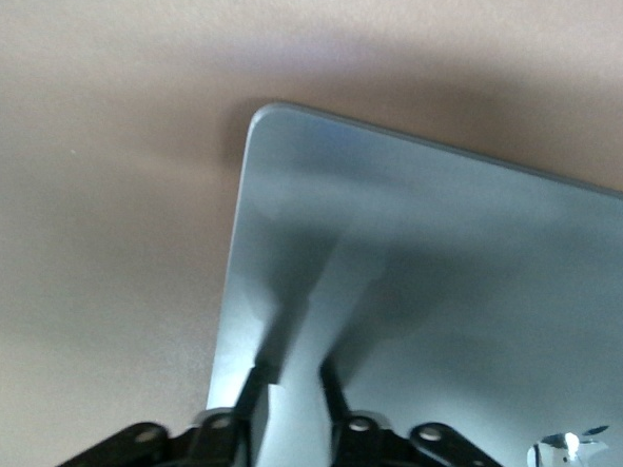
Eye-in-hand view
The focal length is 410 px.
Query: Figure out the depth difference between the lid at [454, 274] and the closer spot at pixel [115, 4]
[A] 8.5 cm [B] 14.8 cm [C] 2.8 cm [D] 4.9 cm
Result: C
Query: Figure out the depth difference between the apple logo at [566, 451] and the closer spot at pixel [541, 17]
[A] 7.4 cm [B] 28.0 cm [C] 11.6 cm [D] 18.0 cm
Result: A
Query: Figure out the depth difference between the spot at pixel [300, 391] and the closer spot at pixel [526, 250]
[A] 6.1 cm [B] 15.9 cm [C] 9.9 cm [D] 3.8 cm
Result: D
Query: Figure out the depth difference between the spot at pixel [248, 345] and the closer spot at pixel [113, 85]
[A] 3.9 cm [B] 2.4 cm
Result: A
